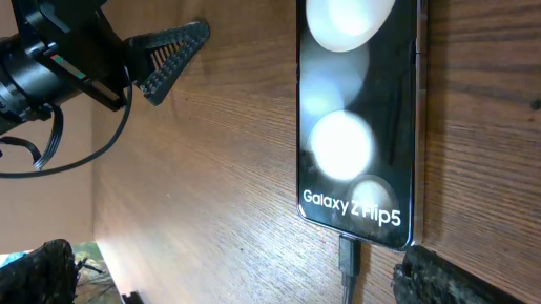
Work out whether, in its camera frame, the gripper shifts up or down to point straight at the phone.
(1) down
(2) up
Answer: (2) up
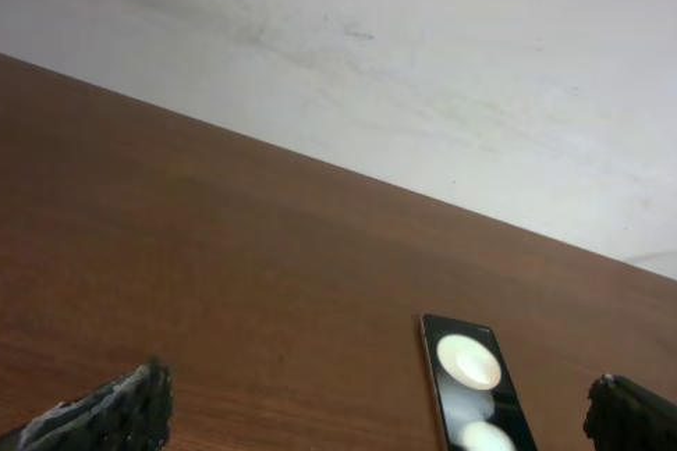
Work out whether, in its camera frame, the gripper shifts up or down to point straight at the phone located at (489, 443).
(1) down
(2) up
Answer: (1) down
